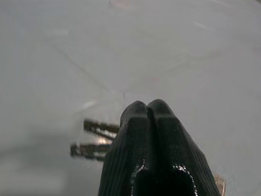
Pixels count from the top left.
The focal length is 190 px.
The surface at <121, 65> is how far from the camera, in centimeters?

18.8 cm

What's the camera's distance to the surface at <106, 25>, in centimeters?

24.8 cm

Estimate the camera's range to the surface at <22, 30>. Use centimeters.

20.4 cm

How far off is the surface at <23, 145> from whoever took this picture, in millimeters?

112 mm

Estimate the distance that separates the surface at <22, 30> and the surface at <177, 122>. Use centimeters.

20.1 cm

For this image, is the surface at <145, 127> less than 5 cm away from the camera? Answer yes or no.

no

